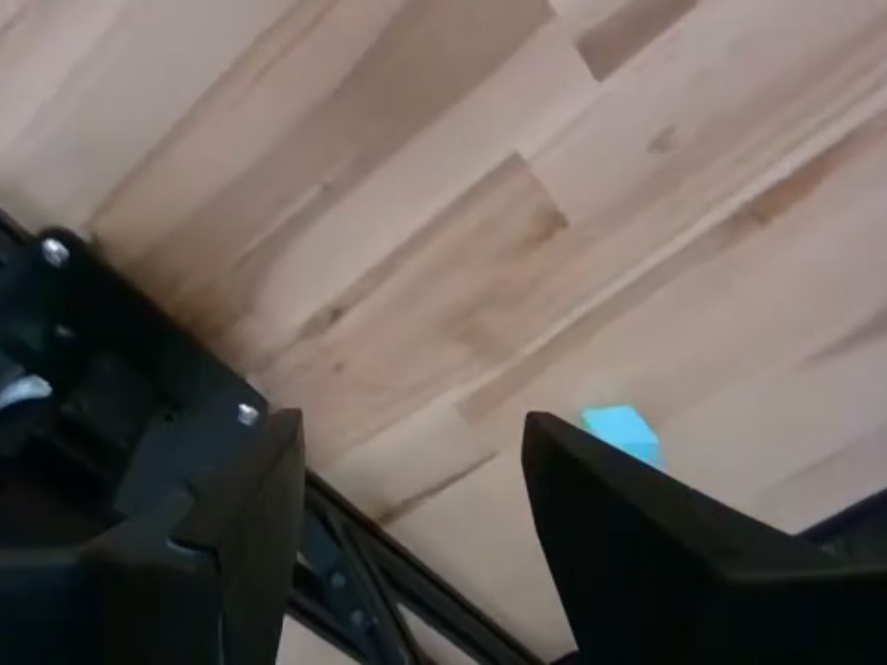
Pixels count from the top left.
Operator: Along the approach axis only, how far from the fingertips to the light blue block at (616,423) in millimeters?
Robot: 178 millimeters
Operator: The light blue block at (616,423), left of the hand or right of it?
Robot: Right
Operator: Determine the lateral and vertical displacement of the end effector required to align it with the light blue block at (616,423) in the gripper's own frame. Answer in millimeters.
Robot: Right 113 millimeters; down 91 millimeters
